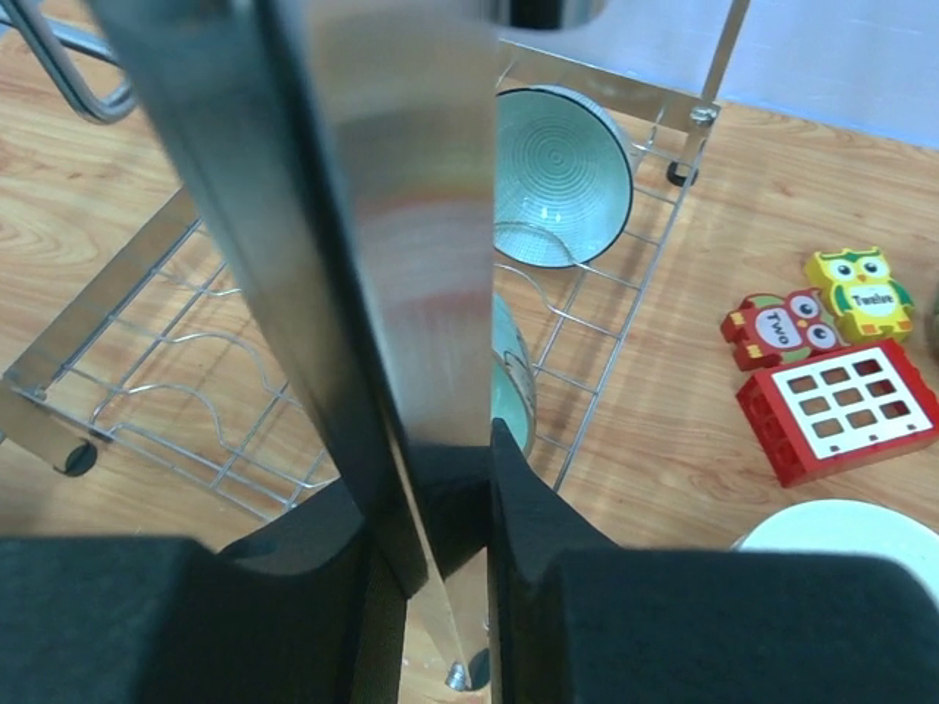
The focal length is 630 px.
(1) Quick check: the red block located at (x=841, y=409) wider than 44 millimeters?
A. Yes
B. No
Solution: A.
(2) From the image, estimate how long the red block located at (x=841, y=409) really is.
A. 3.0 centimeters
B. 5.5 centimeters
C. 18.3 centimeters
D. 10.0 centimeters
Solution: D.
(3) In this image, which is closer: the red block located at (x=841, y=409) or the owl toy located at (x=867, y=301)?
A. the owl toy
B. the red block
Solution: B.
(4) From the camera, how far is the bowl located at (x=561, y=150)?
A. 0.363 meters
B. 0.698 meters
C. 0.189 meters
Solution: A.
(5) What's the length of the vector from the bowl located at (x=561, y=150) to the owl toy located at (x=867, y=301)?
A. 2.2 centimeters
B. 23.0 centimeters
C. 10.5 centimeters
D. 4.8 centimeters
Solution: B.
